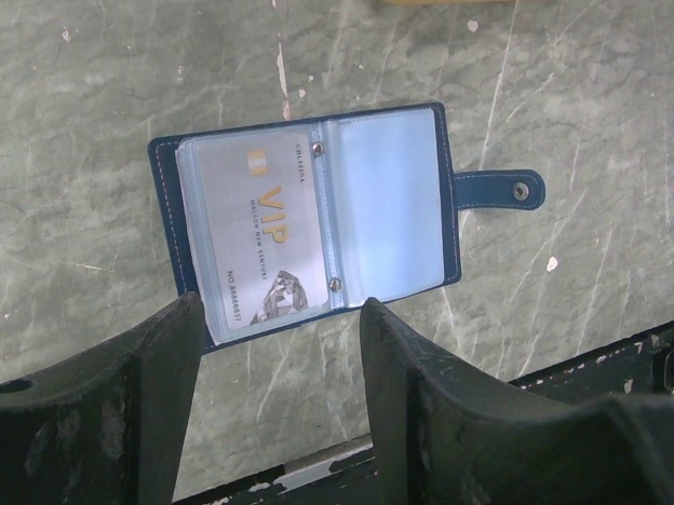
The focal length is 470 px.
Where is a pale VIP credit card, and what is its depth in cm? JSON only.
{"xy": [255, 165], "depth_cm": 21.4}
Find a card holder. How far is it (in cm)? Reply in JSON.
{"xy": [312, 203], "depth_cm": 22.8}
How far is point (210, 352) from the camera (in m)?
0.23
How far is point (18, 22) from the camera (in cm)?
18.5
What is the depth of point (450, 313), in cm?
28.3
